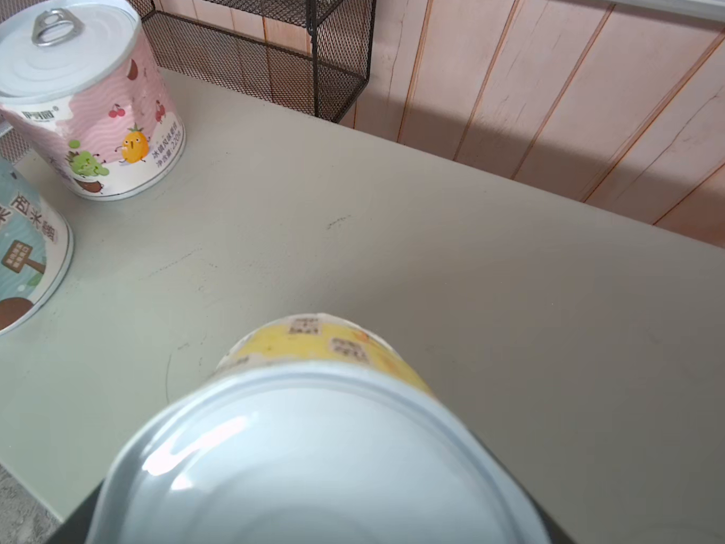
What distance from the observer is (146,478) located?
0.189 feet

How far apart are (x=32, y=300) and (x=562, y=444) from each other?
0.216 meters

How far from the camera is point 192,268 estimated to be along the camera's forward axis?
6.14 inches

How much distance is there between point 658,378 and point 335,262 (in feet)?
0.409

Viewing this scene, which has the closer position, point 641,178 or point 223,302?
point 223,302

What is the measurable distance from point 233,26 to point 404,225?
44.0cm

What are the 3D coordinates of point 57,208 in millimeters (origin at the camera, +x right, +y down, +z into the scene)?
(-162, -32, 163)

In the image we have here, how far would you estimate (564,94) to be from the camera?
0.371 metres

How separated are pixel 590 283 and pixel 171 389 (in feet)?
0.580

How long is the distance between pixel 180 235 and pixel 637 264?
0.672 ft

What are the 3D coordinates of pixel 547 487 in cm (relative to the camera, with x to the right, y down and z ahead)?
(5.8, 6.5, 13.4)

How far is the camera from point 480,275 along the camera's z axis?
0.550ft

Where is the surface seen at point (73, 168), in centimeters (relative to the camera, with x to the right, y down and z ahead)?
(-13.8, -4.6, 14.7)

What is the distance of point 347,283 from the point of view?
0.524ft

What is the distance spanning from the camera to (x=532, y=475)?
135 millimetres

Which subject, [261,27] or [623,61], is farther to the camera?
[261,27]

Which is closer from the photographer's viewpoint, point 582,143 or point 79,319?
point 79,319

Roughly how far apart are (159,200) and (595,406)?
205mm

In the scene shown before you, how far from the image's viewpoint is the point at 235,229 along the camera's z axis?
16.7 cm

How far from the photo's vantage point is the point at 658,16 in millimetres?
306

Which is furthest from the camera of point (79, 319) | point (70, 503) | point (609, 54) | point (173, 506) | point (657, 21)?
point (609, 54)

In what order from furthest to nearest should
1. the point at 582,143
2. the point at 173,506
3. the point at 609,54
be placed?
1. the point at 582,143
2. the point at 609,54
3. the point at 173,506

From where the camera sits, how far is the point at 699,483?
140mm
